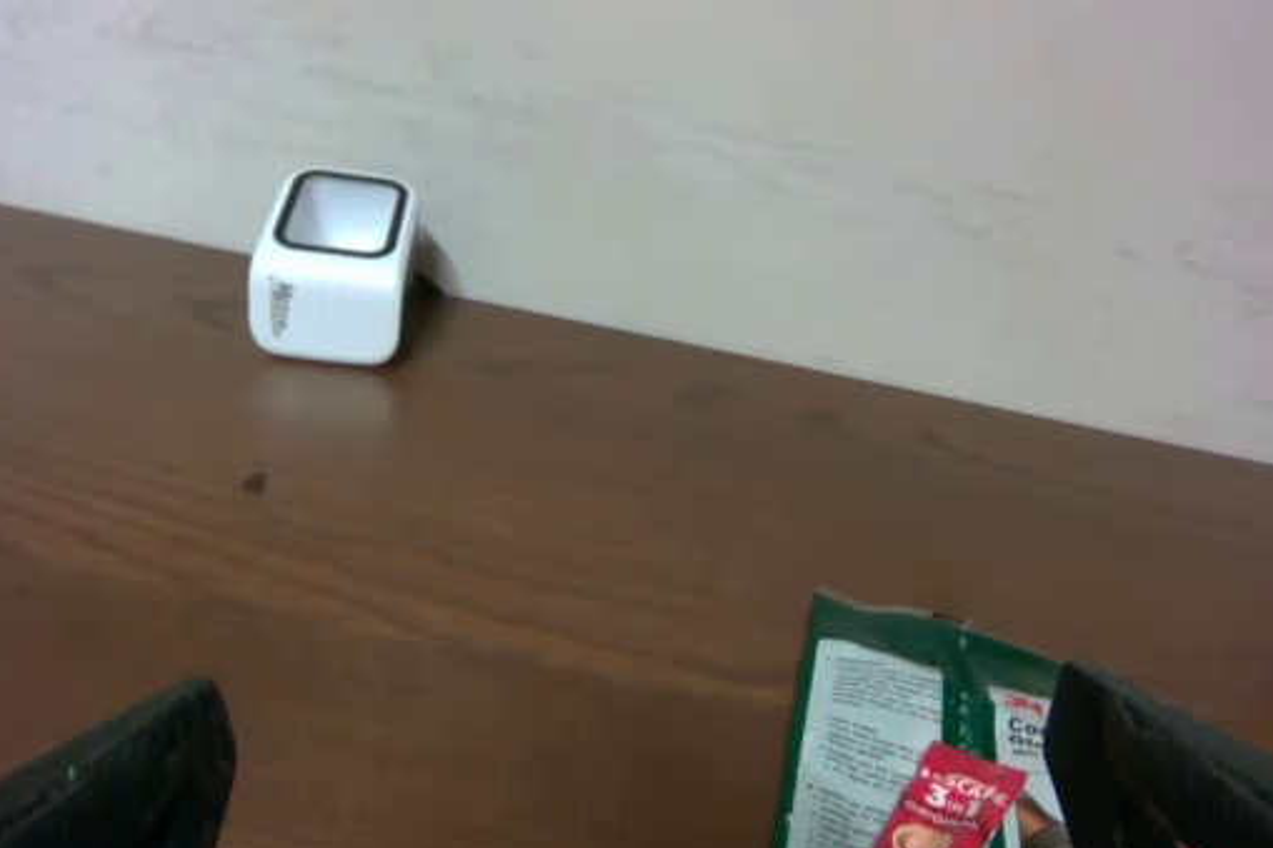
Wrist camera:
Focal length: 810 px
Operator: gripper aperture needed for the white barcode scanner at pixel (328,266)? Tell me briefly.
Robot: 3.4 in wide.
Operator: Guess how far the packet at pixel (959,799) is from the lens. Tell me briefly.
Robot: 11.0 in.
